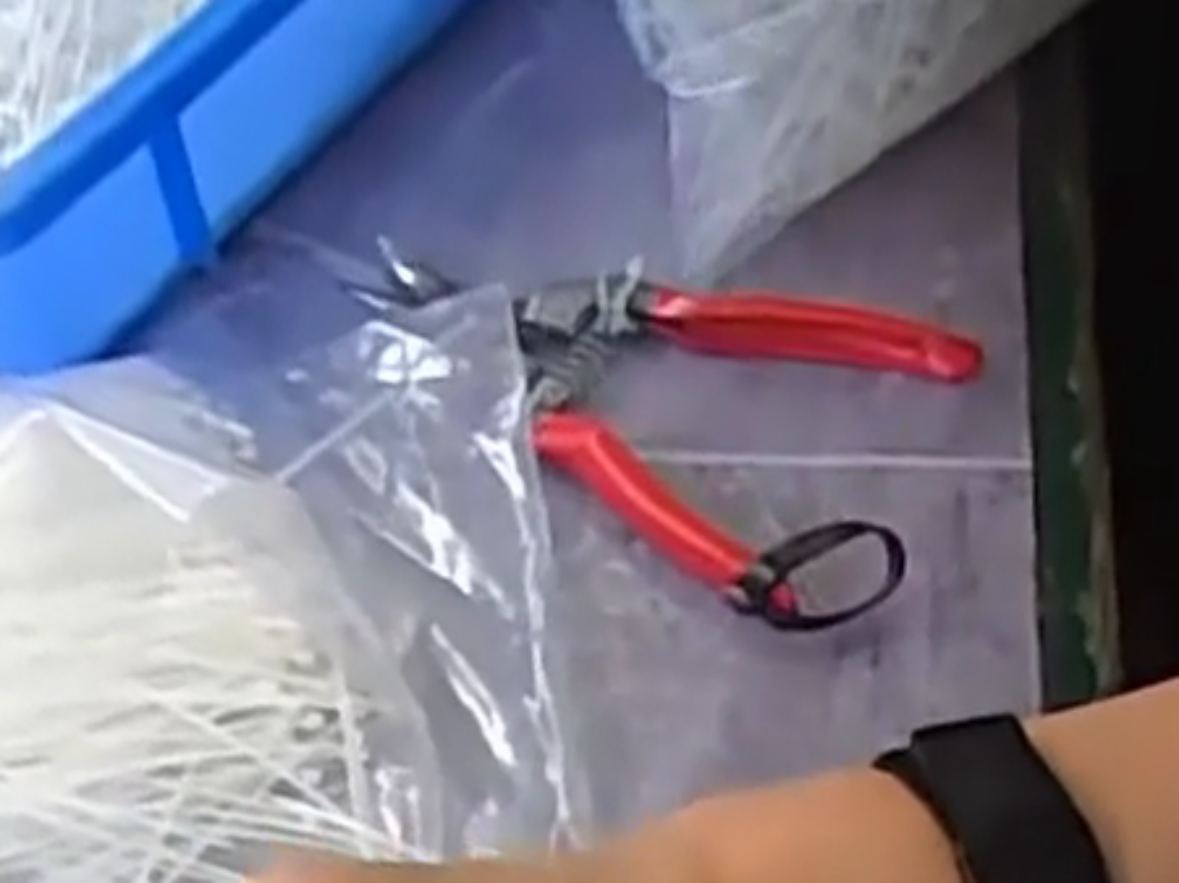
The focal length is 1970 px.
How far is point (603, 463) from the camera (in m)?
0.48
